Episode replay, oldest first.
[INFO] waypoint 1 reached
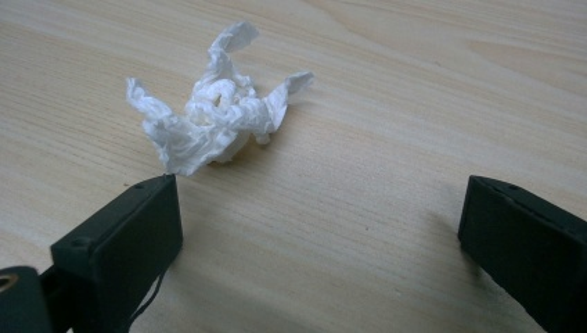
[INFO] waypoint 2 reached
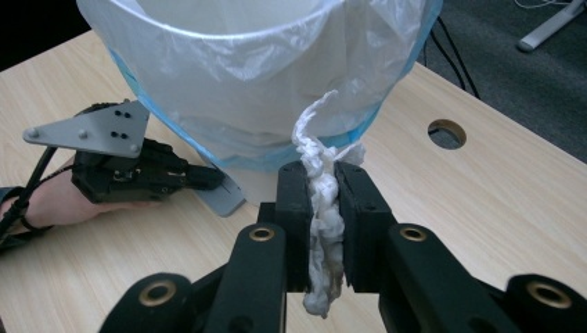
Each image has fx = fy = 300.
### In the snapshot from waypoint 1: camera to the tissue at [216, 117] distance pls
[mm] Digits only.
84

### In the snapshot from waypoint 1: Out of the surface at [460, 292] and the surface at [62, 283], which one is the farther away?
surface at [460, 292]

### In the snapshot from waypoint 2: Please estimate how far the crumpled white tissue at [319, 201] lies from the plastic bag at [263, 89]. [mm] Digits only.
81

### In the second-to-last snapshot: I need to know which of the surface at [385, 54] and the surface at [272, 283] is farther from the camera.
surface at [385, 54]

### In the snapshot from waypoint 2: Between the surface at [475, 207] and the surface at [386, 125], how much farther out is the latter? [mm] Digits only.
60

